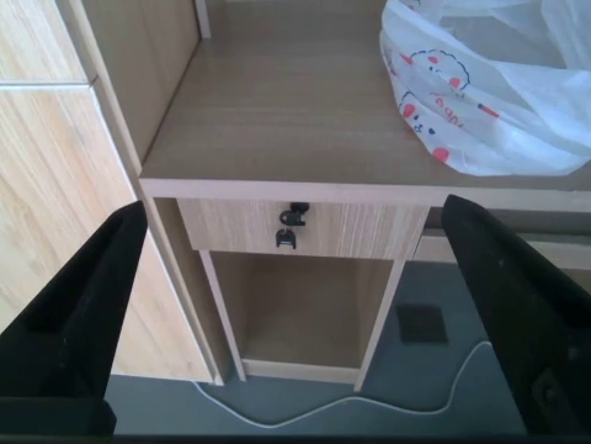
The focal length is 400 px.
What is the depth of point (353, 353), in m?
0.91
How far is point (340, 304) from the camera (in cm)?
97.8
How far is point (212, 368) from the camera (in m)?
0.88
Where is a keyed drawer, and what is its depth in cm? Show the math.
Position in the image: (368, 232)
Opposite edges: (186, 225), (420, 233)
Apparent size = √((420 − 186)² + (233 − 225)²) = 234 px
Actual size ≈ 28.8 cm
Distance = focal length × actual size ÷ apparent size = 400 × 28.8 ÷ 234 = 49.2 cm
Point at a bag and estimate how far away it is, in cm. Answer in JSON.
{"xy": [518, 78], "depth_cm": 34.5}
